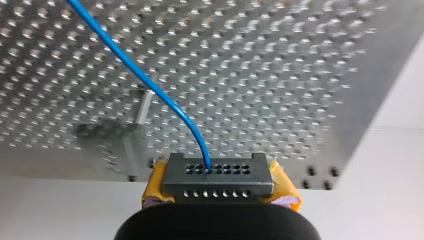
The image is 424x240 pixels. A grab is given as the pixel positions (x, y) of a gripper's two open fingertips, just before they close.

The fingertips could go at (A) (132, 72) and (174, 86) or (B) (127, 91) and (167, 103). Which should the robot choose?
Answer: B

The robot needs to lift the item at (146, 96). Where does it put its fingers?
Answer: [[130, 96], [161, 107]]

